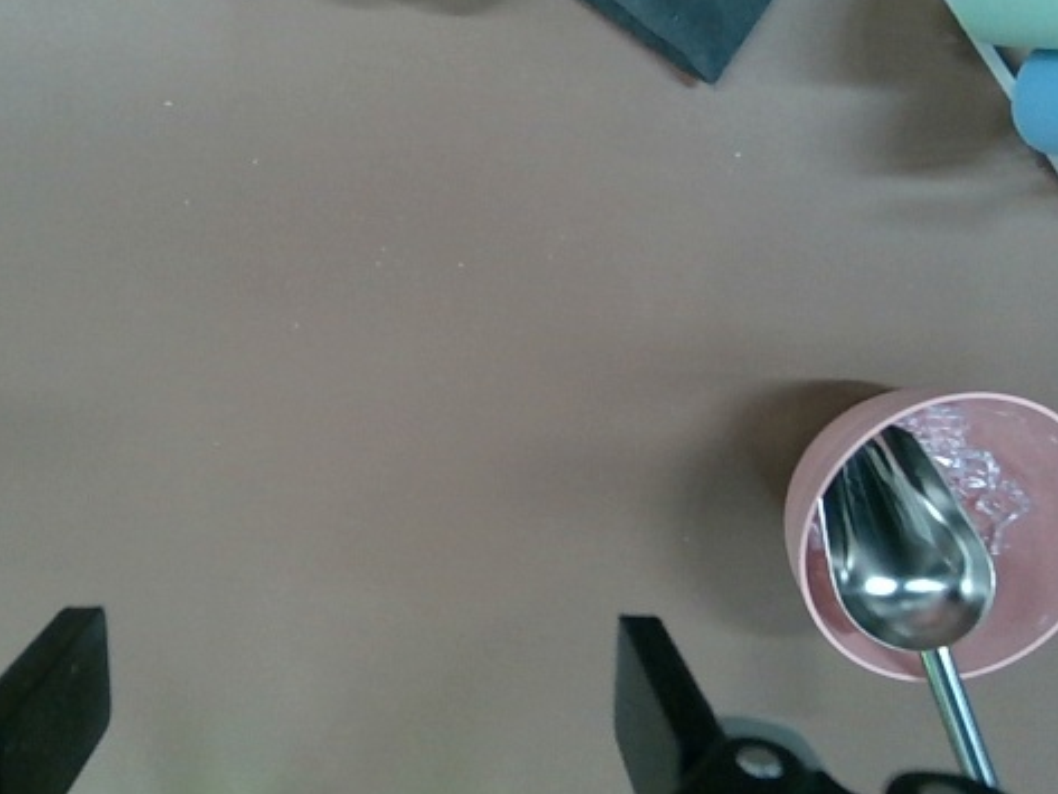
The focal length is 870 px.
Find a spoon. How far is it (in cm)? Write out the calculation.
Pixel: (902, 562)
Edges: (880, 641), (995, 576)
Span in pixels = sqrt((995 - 880)^2 + (641 - 576)^2) = 132 px
True span: about 8.3 cm
Depth = focal length * true span / span in pixels = 870 * 8.3 / 132 = 54.7 cm
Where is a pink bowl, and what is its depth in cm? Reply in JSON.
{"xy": [1047, 450], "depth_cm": 56.4}
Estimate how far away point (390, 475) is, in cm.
61.3
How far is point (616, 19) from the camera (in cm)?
54.4
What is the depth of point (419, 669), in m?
0.648
